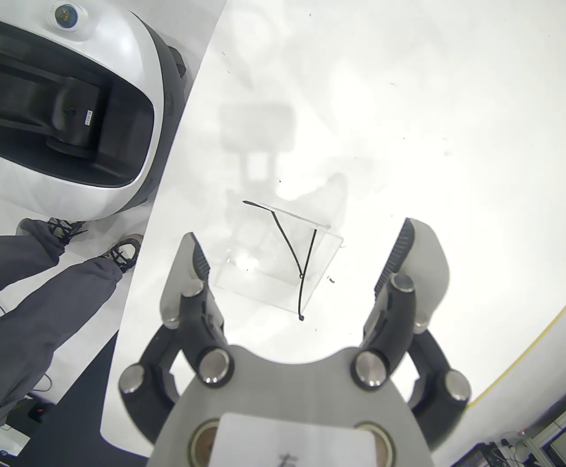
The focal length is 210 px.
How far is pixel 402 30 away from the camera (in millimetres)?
176

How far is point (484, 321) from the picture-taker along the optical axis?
27.8cm

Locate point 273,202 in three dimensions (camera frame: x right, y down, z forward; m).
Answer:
(-0.012, -0.019, 0.218)

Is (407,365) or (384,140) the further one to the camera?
(407,365)

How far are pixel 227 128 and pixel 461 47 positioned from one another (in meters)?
0.229

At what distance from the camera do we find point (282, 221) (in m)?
0.224

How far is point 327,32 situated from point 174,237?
24.3 centimetres

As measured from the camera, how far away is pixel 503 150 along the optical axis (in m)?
0.208

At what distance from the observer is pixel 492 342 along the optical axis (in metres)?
0.292

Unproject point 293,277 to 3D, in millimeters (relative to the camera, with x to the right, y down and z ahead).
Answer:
(9, 66, 246)

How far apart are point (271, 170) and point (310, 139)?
0.047 meters

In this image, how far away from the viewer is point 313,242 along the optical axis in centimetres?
23.2

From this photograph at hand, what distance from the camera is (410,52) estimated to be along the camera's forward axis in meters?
0.181

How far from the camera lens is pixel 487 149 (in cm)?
20.8

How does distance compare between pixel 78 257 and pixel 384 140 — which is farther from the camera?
pixel 78 257

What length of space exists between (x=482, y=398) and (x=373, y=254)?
88.79 inches

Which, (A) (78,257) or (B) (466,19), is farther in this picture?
(A) (78,257)
